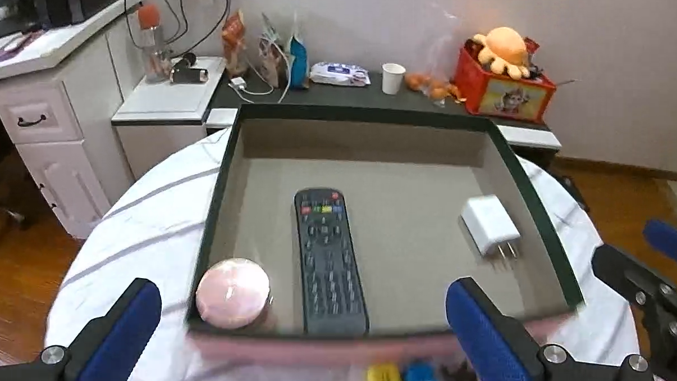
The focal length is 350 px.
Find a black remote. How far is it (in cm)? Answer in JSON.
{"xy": [330, 255], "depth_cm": 25.9}
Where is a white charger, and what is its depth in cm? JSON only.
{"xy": [489, 225], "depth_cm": 27.2}
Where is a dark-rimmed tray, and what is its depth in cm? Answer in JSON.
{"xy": [365, 113], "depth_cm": 34.3}
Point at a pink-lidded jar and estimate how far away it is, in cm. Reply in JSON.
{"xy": [233, 300], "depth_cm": 19.2}
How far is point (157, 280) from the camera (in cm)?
25.3
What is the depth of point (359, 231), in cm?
29.6
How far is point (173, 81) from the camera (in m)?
1.02
